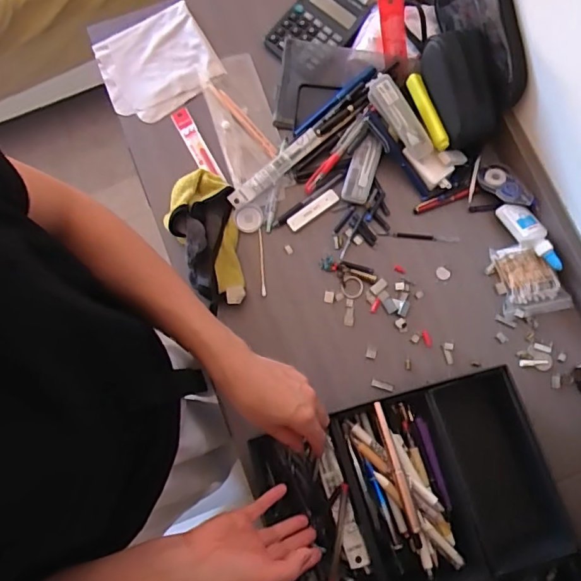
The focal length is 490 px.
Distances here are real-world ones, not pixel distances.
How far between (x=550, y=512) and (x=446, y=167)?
17.22 inches

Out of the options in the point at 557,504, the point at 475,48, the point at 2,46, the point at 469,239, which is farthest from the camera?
the point at 2,46

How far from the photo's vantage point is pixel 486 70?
2.002ft

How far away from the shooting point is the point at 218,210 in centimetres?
65.3

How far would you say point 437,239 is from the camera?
0.67 meters

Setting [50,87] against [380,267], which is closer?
[380,267]

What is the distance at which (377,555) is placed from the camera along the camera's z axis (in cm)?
52.6

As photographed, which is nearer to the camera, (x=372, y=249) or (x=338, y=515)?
(x=338, y=515)

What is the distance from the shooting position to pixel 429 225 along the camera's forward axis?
67.1 cm

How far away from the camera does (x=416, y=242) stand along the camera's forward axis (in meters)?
0.67

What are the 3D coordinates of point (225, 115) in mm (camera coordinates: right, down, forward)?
(-94, -254, 705)

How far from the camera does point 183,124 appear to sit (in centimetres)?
70.7

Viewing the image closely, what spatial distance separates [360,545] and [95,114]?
1.99 m

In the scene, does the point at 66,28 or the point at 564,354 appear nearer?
the point at 564,354

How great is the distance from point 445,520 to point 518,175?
44.8 centimetres

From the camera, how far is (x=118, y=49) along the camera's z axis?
2.405 feet

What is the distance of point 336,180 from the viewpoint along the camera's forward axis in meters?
0.68

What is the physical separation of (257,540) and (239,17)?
703mm

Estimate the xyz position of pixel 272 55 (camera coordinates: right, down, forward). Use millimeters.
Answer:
(-27, -352, 727)

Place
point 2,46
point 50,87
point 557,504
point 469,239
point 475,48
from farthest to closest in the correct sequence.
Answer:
point 50,87 > point 2,46 > point 469,239 > point 475,48 > point 557,504

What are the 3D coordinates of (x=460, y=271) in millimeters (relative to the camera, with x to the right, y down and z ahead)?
(231, -25, 660)

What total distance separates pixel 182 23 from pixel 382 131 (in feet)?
1.15

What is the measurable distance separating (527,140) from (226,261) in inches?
16.81
